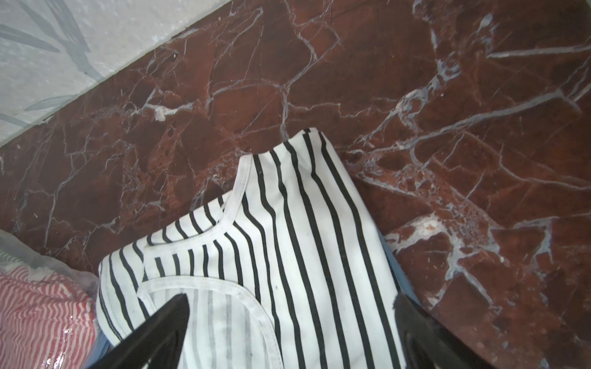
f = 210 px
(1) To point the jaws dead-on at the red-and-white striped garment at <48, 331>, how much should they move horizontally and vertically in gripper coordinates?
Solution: left 31.7 cm, then down 19.4 cm
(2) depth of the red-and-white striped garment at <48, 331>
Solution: about 27.3 cm
